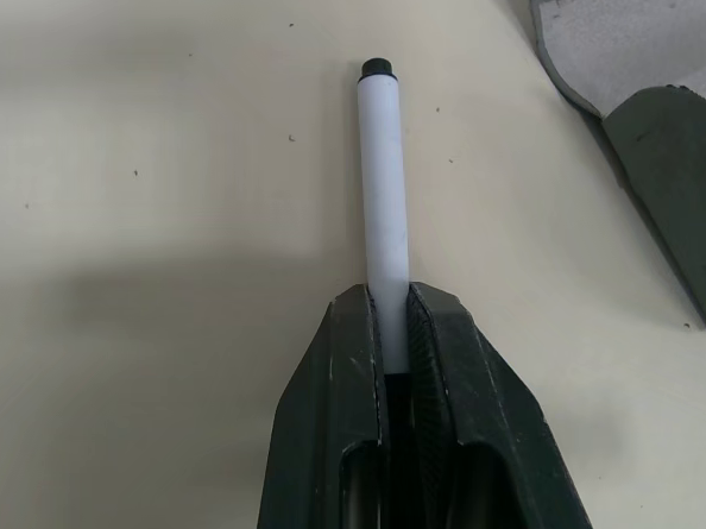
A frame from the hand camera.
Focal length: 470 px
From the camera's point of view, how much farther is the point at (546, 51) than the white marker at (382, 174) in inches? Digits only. 0.9
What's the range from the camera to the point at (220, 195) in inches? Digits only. 4.3
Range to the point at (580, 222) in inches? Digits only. 4.5
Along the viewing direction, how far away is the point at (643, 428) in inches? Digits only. 4.2
